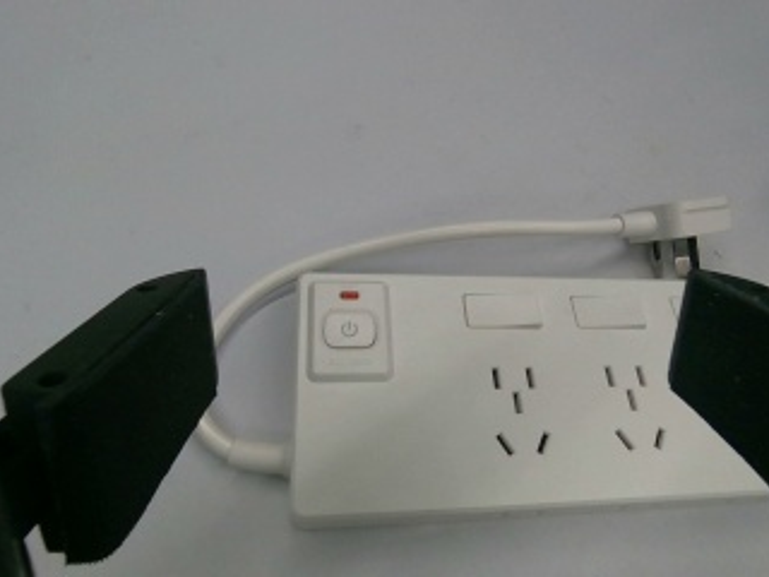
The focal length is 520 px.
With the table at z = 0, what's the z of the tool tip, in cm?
around 10.0 cm

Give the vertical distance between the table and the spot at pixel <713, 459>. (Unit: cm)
around 2.5 cm

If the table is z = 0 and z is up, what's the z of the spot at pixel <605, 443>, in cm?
around 2.5 cm

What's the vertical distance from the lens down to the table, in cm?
around 19.6 cm

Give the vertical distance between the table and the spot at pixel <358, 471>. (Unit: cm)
around 2.5 cm

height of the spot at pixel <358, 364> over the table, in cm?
around 2.7 cm

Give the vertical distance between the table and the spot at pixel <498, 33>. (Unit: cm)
around 0.0 cm

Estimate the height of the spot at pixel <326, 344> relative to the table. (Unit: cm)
around 2.7 cm

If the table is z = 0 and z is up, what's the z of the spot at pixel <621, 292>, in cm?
around 2.5 cm

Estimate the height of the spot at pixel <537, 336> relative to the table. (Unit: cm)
around 2.6 cm

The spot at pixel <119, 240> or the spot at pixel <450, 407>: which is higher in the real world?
the spot at pixel <450, 407>

